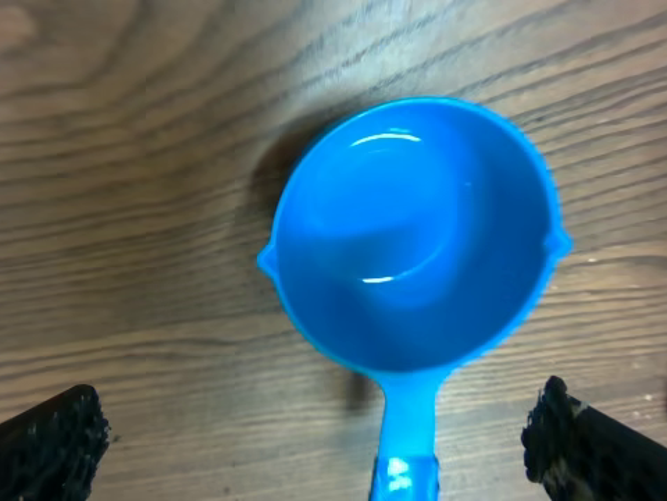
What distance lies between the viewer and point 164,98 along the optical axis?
0.160 meters

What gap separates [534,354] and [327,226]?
0.117m

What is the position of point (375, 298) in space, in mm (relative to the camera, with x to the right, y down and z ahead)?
(17, 19, 184)

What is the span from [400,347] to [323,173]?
0.069 m

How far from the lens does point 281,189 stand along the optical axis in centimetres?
17.4

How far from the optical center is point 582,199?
0.187m

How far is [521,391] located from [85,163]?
21.5 centimetres

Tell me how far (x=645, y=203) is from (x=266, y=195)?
0.158m

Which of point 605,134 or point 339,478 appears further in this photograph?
point 339,478

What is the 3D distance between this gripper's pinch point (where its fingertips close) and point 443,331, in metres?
0.080

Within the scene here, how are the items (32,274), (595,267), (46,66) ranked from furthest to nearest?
(595,267)
(32,274)
(46,66)

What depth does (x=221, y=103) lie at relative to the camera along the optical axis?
0.533ft

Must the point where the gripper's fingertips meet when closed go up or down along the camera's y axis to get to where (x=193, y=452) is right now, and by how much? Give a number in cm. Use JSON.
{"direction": "down", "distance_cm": 6.3}

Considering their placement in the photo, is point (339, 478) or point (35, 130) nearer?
point (35, 130)

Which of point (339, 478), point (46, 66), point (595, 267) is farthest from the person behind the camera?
point (339, 478)

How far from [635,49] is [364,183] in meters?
0.113

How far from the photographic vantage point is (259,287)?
0.614 feet

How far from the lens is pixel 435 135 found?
159 millimetres

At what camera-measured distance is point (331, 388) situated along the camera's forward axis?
8.17 inches

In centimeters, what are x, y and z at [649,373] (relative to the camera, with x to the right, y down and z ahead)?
(15.4, 6.0, 22.1)

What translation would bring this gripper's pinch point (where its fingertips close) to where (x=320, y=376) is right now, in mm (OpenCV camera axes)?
(-3, 23, 110)

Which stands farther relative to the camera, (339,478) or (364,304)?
(339,478)

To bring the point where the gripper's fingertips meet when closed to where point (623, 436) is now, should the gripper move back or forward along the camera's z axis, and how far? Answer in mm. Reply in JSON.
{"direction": "back", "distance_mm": 23}

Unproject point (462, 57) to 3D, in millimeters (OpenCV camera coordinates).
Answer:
(47, -70, 165)

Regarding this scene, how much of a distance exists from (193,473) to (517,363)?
164 millimetres

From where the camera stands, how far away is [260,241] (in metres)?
0.181

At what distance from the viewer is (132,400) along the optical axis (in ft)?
0.655
